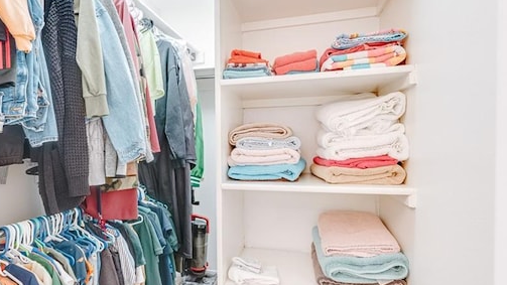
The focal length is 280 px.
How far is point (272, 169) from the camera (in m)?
0.992
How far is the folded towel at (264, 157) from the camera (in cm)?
100.0
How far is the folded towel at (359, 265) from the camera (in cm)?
87.6
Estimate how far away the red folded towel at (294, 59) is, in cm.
96.7
